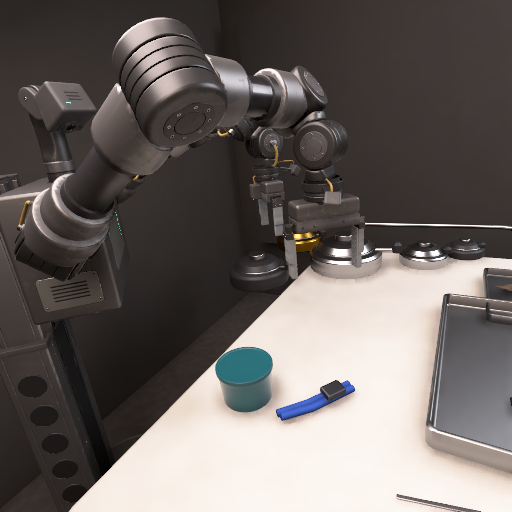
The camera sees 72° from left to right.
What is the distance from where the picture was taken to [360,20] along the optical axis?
187.1 cm

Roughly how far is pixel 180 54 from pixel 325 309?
36.44 inches

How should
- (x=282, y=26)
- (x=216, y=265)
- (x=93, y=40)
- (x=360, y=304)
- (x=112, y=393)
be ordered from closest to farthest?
1. (x=360, y=304)
2. (x=93, y=40)
3. (x=112, y=393)
4. (x=282, y=26)
5. (x=216, y=265)

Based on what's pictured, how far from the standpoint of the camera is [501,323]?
95.3 centimetres

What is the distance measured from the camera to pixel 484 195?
6.150 feet

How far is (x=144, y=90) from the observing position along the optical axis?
350 mm

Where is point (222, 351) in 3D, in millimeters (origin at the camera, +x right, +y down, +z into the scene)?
(-214, 610, 2264)

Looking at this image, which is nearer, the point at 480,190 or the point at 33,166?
the point at 33,166

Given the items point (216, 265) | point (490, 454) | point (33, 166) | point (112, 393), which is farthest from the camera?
point (216, 265)

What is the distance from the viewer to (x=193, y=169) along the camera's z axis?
2.253 m

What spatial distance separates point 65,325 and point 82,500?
1.577 feet

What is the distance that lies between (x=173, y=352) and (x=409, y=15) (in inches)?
89.16

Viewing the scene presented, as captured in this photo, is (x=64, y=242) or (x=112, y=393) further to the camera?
(x=112, y=393)

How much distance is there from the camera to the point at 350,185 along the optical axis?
2.199 m

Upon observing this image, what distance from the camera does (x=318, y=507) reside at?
1.848 ft

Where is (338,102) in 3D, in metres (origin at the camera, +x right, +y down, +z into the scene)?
(0.480, -0.894, 2.065)

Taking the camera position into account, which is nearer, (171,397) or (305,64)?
(171,397)

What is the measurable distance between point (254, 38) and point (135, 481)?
2.325 m

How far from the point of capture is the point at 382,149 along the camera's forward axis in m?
2.038

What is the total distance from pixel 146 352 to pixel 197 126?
1.867m

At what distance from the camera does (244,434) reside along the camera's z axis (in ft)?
2.334

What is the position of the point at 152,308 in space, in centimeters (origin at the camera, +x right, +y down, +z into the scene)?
(-59.7, 30.3, 204.6)

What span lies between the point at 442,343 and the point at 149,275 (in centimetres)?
154.6
